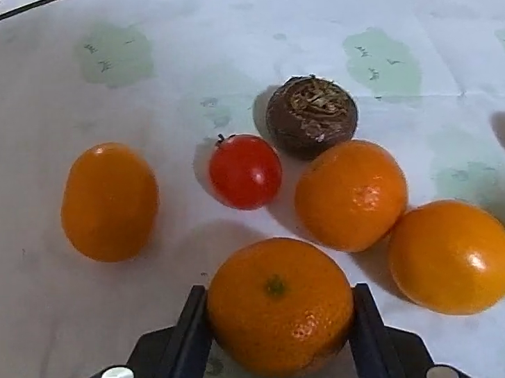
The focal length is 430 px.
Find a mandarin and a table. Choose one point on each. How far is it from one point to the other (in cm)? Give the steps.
Mandarin: pixel (280, 307), depth ≈ 10.2 cm
Table: pixel (423, 6), depth ≈ 28.4 cm
Gap across the image ≈ 19.5 cm
Depth gap = 28.4 - 10.2 = 18.2 cm
Straight-line distance = sqrt(gap across the image^2 + depth gap^2) = sqrt(19.5^2 + 18.2^2) = 26.7 cm
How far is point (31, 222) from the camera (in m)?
0.151
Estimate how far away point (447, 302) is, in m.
0.124
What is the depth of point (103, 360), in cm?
12.2
